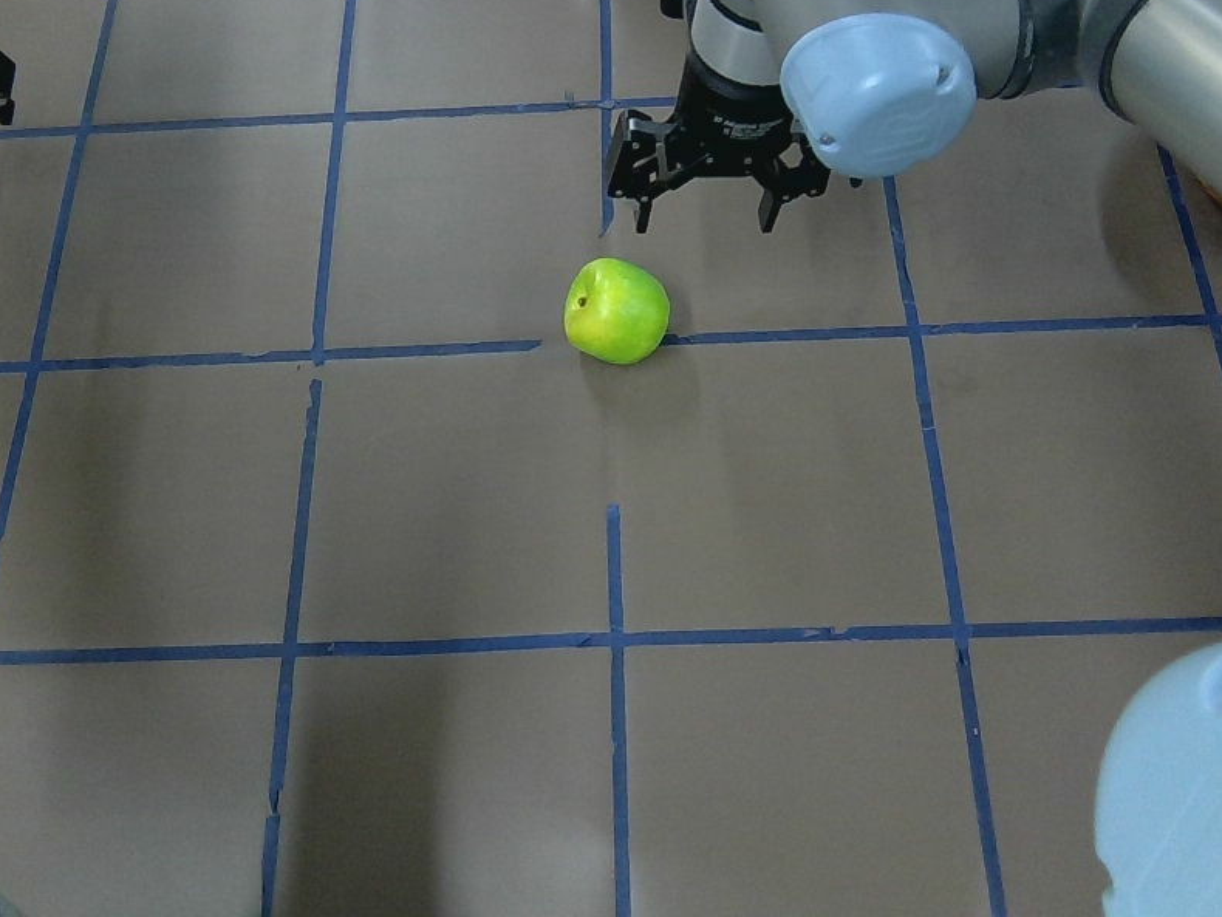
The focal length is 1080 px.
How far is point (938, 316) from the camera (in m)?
0.875
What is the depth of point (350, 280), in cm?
91.9
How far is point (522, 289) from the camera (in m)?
0.906
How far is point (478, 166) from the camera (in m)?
0.958
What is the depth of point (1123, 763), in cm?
24.7
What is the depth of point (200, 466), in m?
0.862
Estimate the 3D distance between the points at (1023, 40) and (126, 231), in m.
0.762
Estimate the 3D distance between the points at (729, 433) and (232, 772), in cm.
43.9
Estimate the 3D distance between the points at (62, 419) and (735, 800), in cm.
60.2
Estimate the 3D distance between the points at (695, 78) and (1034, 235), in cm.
41.2
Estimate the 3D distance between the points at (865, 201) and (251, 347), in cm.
53.5
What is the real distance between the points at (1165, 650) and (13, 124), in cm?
105.4
